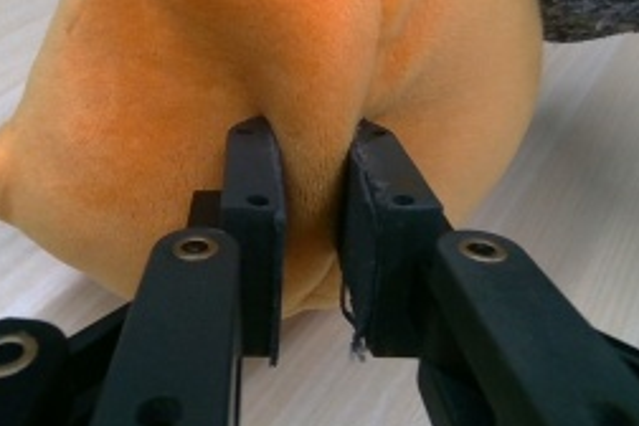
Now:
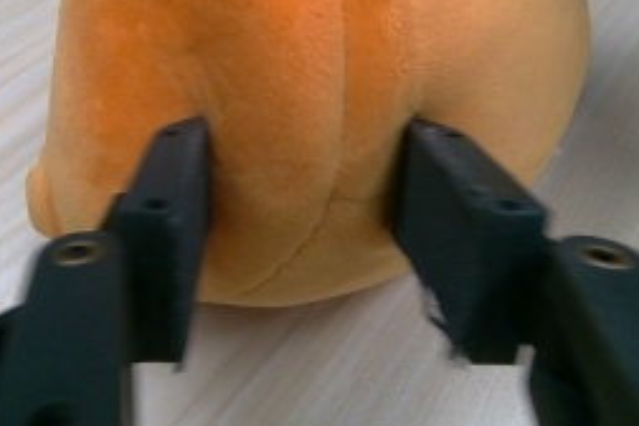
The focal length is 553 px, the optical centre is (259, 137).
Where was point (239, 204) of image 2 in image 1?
moved
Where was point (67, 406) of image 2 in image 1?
on the gripper
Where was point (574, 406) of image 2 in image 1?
on the gripper
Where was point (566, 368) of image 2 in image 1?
on the gripper
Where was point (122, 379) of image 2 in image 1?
on the gripper
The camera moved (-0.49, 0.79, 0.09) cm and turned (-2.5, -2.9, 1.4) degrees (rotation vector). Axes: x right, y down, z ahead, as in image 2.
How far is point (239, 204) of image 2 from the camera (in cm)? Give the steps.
Match in image 1: it moved, so can't triangulate
Depth: about 9.8 cm
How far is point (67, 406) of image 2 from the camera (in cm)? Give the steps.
Match in image 1: it moves with the camera, so can't triangulate
Depth: about 4.9 cm
